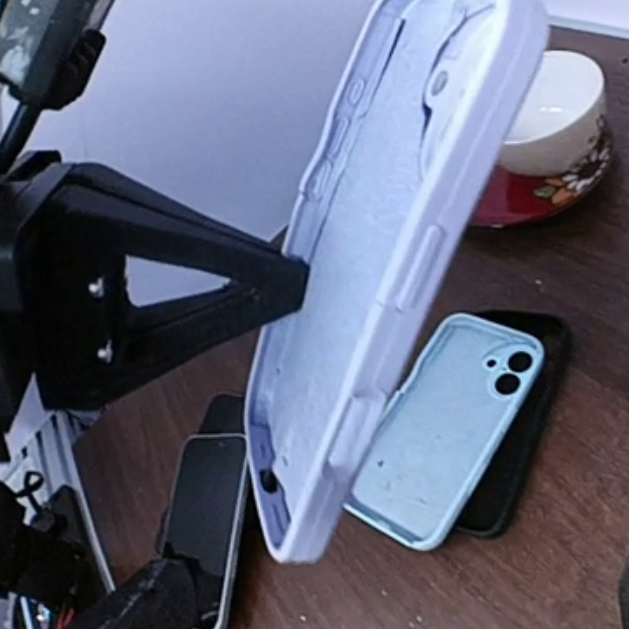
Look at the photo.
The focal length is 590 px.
Robot gripper question: is the phone case at (x=453, y=409) within 15 centimetres of the fingertips in a straight line?
a. Yes b. No
b. No
Which horizontal direction does the phone case at (x=453, y=409) take toward the white bowl at (x=558, y=124) in this image, right or left?
a. right b. left
a. right
Does the gripper undershoot the white bowl at (x=558, y=124) with its fingertips when it advances 76 centimetres in its pointing direction?
a. Yes b. No
b. No
To get to the phone case at (x=453, y=409), what vertical direction in the photo does the white bowl at (x=558, y=124) need to move in?
a. down b. up
a. down
